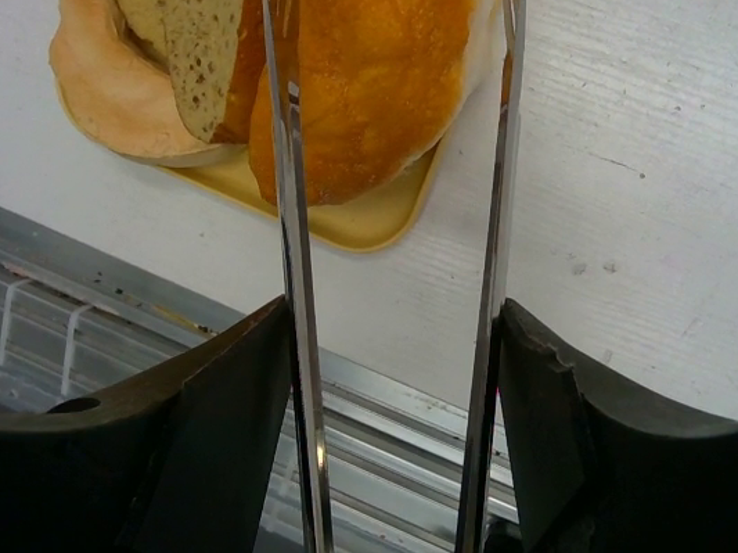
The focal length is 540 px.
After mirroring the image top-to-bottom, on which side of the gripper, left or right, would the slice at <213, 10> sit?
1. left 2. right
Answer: 1.
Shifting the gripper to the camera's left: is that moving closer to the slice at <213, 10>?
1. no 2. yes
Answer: 2.
